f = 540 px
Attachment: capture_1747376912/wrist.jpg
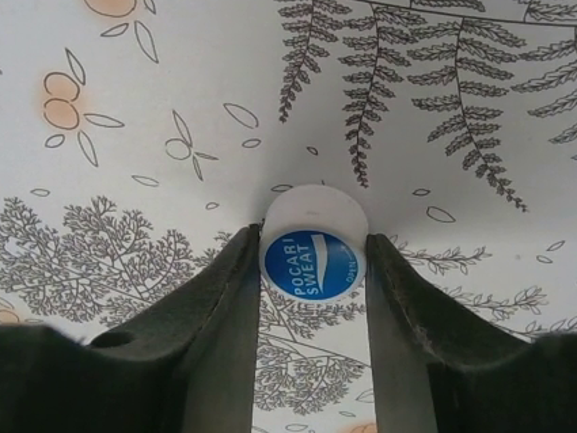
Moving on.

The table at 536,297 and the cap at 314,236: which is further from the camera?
The table.
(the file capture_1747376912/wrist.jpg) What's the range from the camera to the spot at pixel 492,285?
About 15.7 centimetres.
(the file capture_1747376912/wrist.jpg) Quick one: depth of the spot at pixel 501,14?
About 11.1 centimetres.
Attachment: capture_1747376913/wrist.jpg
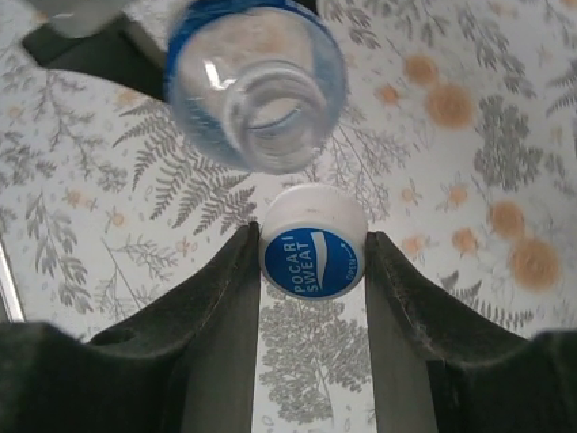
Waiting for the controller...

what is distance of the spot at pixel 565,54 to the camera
About 45.1 centimetres.
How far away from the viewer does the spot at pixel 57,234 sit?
About 43.8 centimetres.
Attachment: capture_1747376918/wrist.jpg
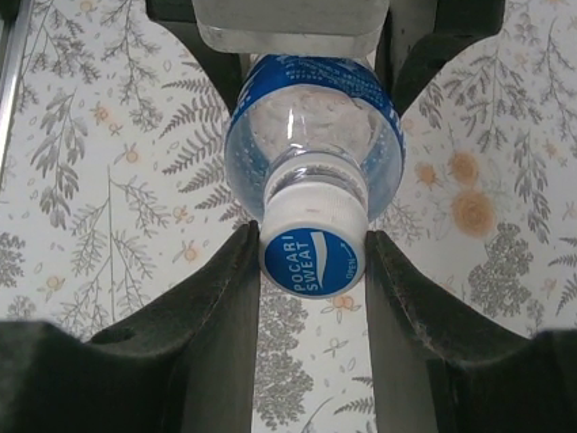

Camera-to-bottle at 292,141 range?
About 16.4 centimetres.
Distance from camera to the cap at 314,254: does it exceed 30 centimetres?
No.
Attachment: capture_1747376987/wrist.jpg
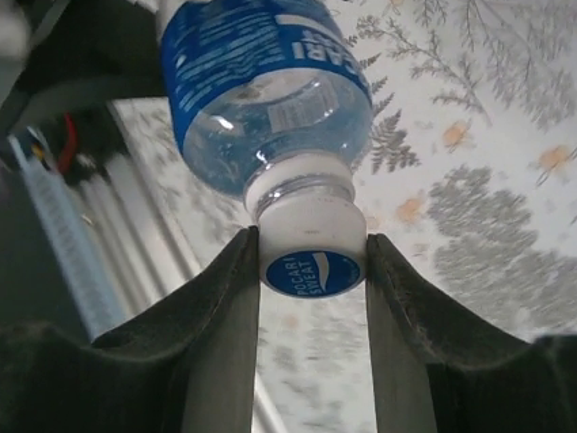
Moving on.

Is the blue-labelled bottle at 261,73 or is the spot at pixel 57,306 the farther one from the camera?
The spot at pixel 57,306.
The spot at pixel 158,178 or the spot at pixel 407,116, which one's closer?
The spot at pixel 407,116.
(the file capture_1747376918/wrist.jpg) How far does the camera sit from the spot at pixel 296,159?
About 15.1 centimetres.
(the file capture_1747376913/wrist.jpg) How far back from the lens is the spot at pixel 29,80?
About 47.1 centimetres.
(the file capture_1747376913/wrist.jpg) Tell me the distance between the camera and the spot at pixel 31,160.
About 45.4 centimetres.
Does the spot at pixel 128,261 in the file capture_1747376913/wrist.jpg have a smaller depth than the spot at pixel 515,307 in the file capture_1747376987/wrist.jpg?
No.
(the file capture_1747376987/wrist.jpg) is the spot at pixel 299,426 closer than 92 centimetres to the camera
Yes.
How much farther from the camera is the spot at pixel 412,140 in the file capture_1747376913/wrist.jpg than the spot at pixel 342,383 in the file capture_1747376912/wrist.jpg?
24.8 centimetres.
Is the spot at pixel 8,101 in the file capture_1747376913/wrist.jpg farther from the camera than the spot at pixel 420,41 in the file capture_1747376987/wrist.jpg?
Yes.
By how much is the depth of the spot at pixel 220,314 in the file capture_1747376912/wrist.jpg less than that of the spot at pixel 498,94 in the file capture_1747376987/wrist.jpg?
23.7 centimetres.
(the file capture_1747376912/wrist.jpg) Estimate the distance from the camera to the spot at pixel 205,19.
About 12.1 centimetres.
